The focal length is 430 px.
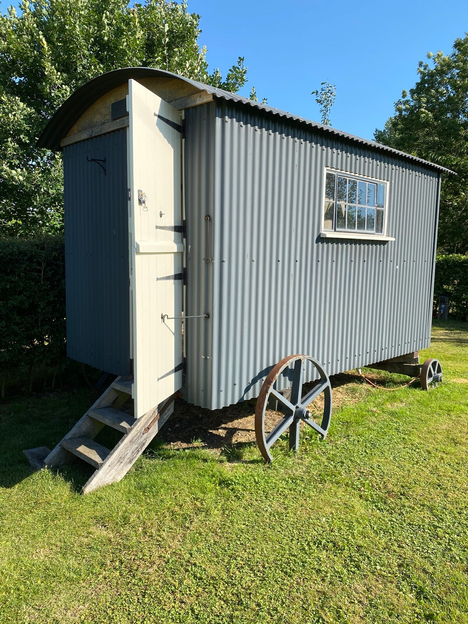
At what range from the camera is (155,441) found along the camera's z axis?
15.8ft

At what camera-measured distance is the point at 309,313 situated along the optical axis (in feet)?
16.7

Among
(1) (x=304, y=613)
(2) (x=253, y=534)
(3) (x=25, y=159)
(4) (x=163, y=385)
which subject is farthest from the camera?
(3) (x=25, y=159)

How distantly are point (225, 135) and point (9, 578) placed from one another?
3760 millimetres

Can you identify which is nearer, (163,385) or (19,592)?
(19,592)

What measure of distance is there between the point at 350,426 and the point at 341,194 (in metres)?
2.91

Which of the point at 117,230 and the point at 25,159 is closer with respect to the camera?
the point at 117,230

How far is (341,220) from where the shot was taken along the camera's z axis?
540cm

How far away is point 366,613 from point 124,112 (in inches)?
191

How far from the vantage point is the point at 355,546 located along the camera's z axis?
126 inches

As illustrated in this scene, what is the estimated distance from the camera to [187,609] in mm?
2590

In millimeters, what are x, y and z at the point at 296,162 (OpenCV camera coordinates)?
(675, -1628, 4652)

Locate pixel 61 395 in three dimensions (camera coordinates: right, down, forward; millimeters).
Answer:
(-2645, 1279, 6555)

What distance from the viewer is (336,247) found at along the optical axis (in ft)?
17.6

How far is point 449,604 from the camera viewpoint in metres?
2.69

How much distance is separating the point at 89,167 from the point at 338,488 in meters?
4.55

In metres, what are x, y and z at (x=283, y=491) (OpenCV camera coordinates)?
(0.45, 1.62, 3.86)

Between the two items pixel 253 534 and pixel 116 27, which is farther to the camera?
pixel 116 27

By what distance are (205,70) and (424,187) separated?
9133 millimetres

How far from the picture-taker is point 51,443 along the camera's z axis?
4.83 metres

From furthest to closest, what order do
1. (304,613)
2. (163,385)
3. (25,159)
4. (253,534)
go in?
1. (25,159)
2. (163,385)
3. (253,534)
4. (304,613)

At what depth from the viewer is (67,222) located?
5.79 metres

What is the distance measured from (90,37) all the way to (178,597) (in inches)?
481
